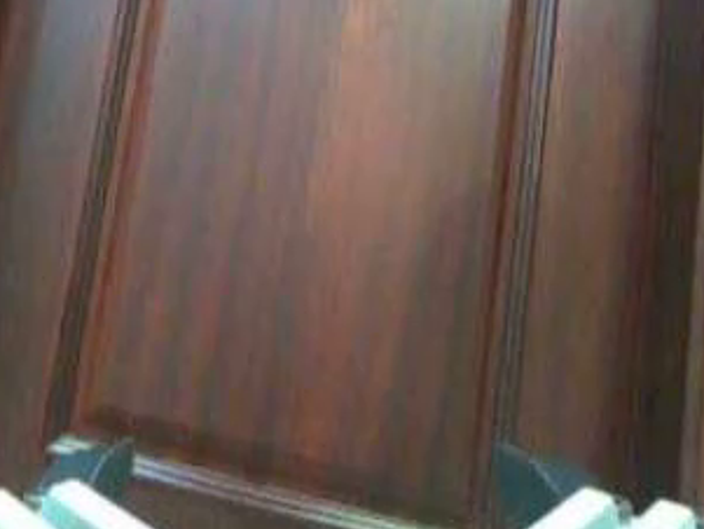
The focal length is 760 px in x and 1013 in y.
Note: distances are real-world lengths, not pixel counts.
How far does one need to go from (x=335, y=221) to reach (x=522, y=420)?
0.22 m

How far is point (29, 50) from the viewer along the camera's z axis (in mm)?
698

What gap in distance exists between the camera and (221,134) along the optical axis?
0.73 metres

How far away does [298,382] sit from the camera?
0.71 metres

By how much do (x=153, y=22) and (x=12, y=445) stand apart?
326mm

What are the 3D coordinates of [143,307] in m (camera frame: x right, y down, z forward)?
(-0.197, 0.030, 0.703)

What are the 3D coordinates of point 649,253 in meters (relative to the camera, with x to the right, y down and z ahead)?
(0.275, -0.008, 0.749)

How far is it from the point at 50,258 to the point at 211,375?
0.17m

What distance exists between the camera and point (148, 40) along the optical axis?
2.376 feet

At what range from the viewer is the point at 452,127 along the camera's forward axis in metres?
0.75

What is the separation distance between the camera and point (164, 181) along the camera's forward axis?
716 millimetres

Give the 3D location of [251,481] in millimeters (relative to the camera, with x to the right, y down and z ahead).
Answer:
(-94, 147, 699)

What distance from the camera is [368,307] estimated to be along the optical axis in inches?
28.56

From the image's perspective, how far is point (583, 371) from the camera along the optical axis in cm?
73.5

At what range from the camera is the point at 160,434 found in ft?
2.28

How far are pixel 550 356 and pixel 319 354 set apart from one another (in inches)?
8.44

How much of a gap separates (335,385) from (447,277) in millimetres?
130

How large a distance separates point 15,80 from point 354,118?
326 millimetres
